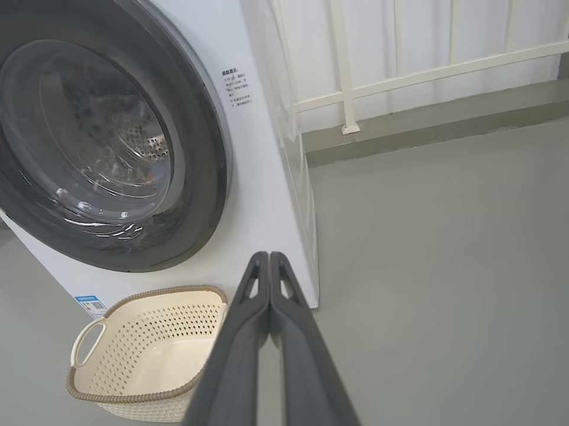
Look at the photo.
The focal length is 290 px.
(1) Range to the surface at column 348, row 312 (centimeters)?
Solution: 58.8 centimeters
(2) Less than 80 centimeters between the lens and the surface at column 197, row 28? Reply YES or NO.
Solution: YES
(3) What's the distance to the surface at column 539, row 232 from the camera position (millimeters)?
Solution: 648 millimeters
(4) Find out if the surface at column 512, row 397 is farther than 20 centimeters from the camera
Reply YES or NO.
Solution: YES
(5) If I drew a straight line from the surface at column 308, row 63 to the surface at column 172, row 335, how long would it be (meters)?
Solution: 1.036 meters
